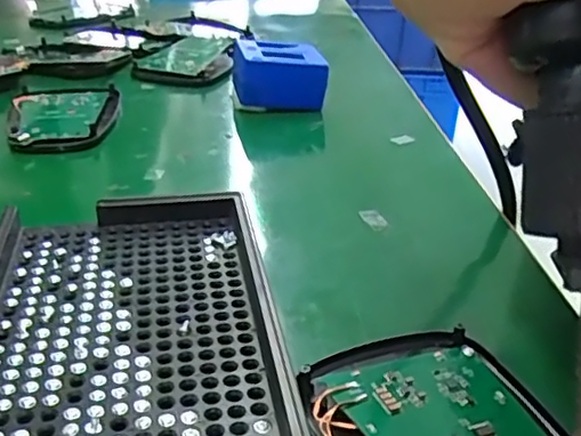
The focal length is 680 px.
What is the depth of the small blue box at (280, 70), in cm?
42.7
